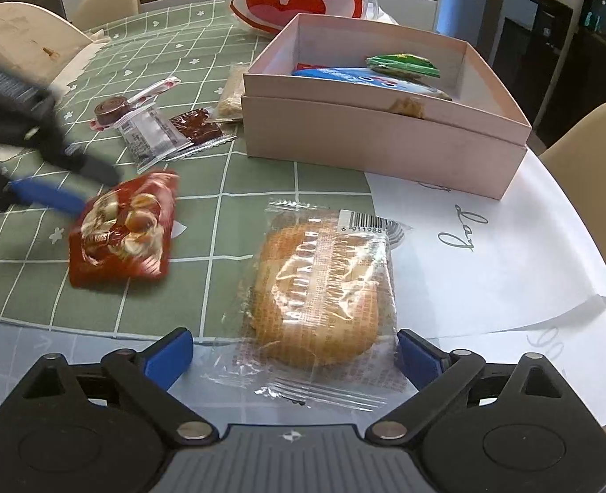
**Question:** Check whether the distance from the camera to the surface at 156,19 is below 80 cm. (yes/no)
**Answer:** Yes

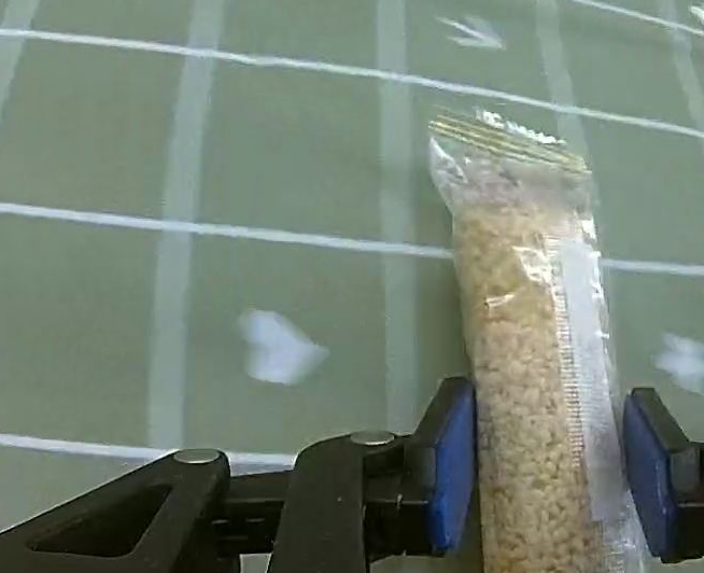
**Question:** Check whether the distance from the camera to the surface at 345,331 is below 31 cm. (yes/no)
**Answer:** Yes

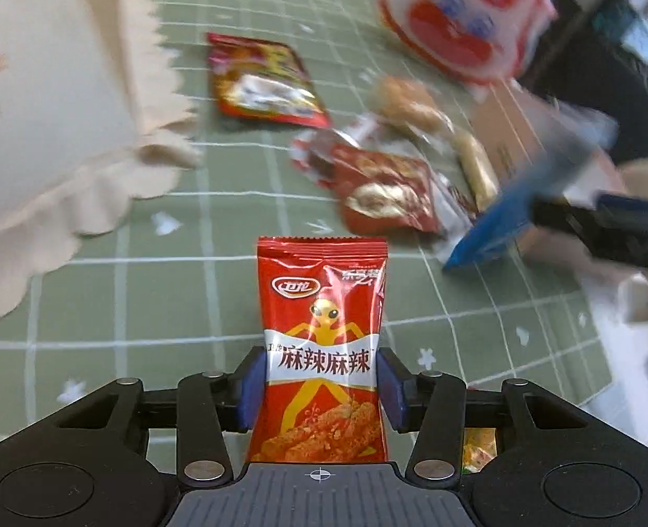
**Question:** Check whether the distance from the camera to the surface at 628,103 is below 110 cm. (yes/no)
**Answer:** No

